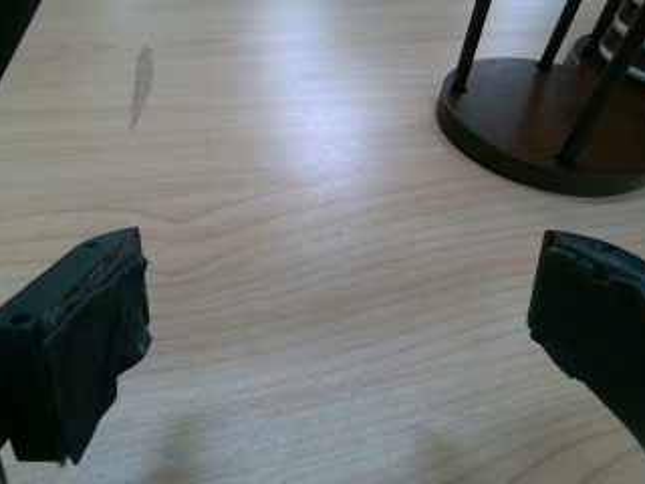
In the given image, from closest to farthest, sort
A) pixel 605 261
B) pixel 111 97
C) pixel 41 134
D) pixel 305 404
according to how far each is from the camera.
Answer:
pixel 605 261, pixel 305 404, pixel 41 134, pixel 111 97

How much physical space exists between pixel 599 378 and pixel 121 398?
0.366ft

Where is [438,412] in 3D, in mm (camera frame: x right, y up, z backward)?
(32, -47, -123)

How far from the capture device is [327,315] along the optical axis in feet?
0.46

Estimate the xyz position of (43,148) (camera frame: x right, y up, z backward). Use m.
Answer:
(-0.125, 0.042, -0.187)

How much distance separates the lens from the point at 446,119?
0.713 ft

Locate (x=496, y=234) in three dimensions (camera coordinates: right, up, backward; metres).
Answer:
(0.067, 0.003, -0.173)

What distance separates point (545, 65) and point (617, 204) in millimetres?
102

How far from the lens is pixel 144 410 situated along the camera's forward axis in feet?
0.38

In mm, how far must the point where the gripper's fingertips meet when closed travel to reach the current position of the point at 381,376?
38

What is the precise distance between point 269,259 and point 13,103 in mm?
166

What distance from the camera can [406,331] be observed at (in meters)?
0.14

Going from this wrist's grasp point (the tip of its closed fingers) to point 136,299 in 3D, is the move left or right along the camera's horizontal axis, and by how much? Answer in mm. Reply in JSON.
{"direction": "left", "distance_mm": 40}

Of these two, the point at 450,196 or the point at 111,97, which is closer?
the point at 450,196

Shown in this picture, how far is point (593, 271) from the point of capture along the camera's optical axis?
0.263ft

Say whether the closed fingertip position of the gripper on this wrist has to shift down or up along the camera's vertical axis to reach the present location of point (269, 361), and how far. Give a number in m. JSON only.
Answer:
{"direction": "down", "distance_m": 0.028}

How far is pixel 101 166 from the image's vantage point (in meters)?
0.18

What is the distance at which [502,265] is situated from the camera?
0.535 feet

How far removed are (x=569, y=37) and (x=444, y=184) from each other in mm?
211

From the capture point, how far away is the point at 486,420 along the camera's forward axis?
0.402ft

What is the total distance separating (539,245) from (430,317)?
0.197 ft

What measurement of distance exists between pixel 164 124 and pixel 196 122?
0.051 ft

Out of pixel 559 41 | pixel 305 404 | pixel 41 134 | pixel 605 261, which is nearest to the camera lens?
pixel 605 261

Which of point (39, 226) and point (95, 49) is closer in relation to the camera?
point (39, 226)

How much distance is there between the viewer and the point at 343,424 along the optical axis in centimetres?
11.8

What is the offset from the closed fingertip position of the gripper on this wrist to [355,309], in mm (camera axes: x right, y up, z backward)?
(8, -14, -30)

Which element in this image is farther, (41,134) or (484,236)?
(41,134)
